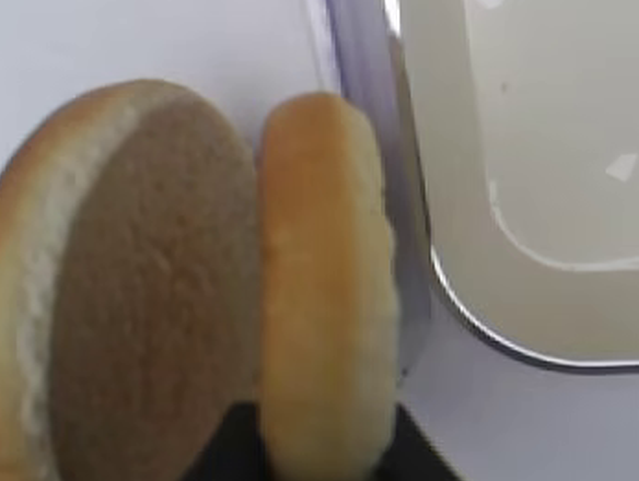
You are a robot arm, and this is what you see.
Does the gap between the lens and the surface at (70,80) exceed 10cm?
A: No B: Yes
B

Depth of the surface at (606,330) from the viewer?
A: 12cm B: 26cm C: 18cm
C

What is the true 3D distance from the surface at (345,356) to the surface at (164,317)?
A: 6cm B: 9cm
A

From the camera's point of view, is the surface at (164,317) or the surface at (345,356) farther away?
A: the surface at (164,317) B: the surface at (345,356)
A

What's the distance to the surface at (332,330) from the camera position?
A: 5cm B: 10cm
B

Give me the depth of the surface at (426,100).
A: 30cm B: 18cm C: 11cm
B

